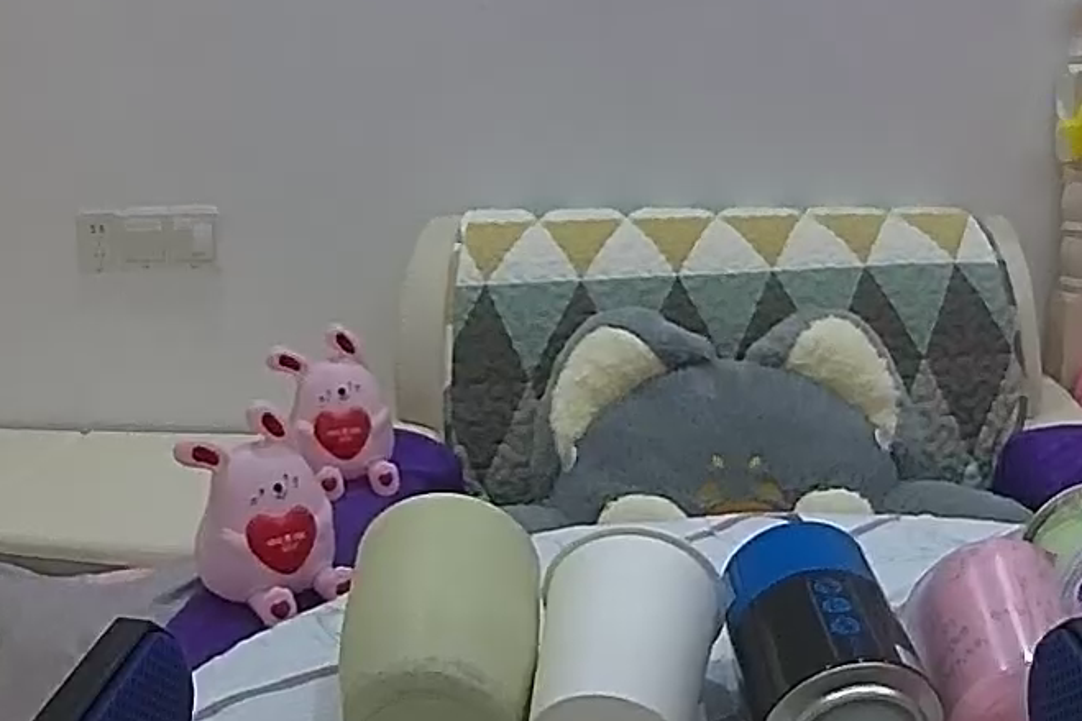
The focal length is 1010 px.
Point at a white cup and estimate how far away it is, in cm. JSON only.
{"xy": [623, 667], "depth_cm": 32.0}
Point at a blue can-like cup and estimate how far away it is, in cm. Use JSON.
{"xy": [833, 684], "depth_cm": 30.4}
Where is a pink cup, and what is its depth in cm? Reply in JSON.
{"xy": [989, 651], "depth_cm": 31.7}
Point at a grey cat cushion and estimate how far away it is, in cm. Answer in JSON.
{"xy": [726, 421], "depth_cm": 98.7}
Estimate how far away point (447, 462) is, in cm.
108.1
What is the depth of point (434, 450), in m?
1.089
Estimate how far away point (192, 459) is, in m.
0.704
